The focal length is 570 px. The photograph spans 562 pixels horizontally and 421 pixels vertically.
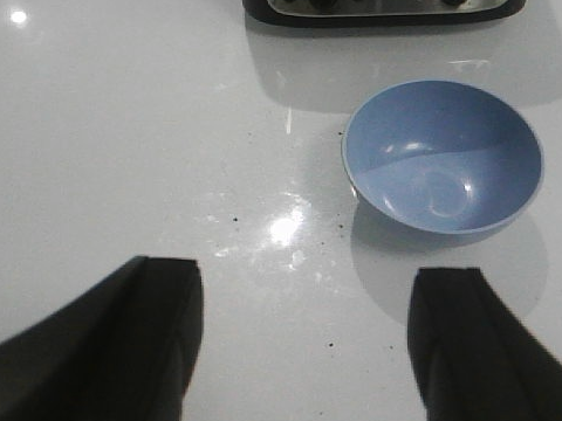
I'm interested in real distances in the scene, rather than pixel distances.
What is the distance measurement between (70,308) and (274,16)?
1.535 feet

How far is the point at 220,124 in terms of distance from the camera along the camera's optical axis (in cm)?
48.4

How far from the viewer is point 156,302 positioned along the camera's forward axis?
10.3 centimetres

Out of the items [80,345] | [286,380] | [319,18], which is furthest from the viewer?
[319,18]

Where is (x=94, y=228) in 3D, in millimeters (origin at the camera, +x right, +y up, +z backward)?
(-137, -13, -436)

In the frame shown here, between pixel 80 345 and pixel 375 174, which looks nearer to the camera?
pixel 80 345

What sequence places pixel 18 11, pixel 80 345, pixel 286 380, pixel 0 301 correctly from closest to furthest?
pixel 80 345 → pixel 286 380 → pixel 0 301 → pixel 18 11

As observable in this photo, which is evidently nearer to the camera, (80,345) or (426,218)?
(80,345)

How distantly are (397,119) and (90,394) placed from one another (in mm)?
380

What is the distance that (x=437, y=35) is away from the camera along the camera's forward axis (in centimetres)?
52.6

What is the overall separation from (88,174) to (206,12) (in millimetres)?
213

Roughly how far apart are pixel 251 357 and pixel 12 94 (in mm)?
329

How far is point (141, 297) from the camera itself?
0.104 meters

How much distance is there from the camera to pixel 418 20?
0.511 metres

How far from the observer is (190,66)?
526 millimetres

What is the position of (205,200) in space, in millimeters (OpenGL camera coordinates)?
(-57, 8, -443)

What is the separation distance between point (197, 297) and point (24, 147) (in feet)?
1.395

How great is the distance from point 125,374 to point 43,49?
1.758ft

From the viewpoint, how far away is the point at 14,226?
443mm

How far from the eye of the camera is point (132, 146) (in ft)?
1.565

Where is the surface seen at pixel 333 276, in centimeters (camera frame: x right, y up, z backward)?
(3.6, -4.6, -40.0)

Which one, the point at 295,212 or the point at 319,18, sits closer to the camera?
the point at 295,212

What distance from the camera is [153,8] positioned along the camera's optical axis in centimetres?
57.6
